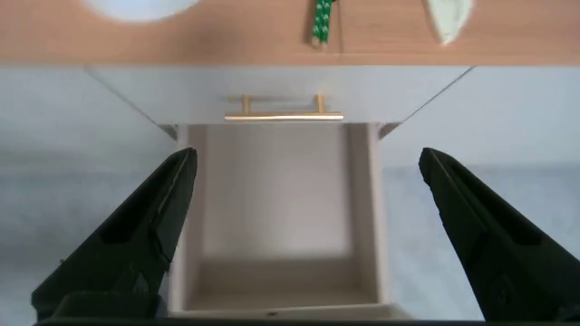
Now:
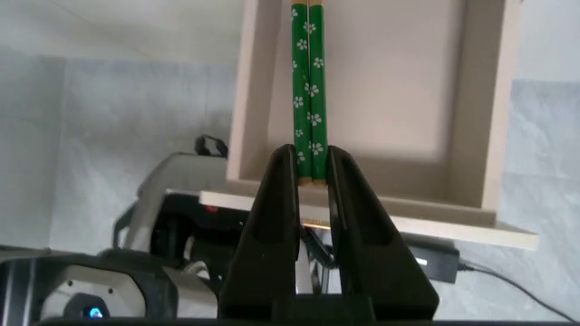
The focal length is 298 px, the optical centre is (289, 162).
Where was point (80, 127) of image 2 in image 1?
out of view
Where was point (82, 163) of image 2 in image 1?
out of view
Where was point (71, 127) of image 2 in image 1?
out of view
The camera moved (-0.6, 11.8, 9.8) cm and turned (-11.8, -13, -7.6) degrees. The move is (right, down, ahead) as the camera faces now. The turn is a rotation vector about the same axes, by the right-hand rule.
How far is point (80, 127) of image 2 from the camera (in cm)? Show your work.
Same point in image 1: out of view, so can't triangulate
Depth by eye ≈ 104.4 cm
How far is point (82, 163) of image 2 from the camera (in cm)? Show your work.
Same point in image 1: out of view, so can't triangulate
Depth by eye ≈ 106.5 cm
